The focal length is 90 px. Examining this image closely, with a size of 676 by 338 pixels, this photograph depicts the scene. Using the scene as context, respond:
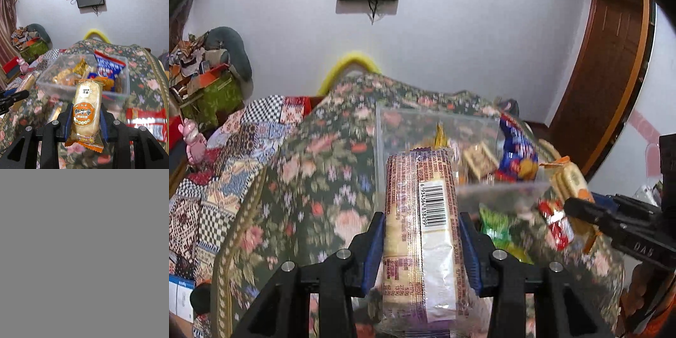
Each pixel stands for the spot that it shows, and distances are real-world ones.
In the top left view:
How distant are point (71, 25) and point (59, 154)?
161.0 centimetres

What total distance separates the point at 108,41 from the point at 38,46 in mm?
1258

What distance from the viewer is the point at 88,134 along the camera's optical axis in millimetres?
89

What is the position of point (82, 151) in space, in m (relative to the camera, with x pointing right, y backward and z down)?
(-0.004, -0.158, 0.148)

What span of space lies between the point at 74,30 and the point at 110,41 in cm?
63.0

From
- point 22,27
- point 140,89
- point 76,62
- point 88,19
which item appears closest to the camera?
point 140,89

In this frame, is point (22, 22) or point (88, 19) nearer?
point (88, 19)

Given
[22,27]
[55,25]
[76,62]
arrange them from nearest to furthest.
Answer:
1. [76,62]
2. [55,25]
3. [22,27]

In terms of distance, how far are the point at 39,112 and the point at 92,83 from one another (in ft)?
0.753

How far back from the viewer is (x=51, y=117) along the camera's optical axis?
19.7 centimetres

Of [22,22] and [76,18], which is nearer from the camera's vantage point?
[76,18]

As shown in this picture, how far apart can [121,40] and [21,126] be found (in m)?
1.538

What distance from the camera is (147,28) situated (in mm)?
911

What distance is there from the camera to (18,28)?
1.363 m

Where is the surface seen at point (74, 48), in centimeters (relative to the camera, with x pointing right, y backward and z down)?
(-6.6, -56.9, -24.6)

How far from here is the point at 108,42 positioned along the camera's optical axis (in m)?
1.315

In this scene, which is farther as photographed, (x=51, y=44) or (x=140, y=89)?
(x=51, y=44)

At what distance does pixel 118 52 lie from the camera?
1.647 ft

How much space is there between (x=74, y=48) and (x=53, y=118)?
487 millimetres

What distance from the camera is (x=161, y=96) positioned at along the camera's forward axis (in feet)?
0.677

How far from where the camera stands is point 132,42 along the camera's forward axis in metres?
1.167

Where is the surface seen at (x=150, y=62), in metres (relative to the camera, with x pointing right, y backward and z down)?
(0.329, -0.346, -0.109)

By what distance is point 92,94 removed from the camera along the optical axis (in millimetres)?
113
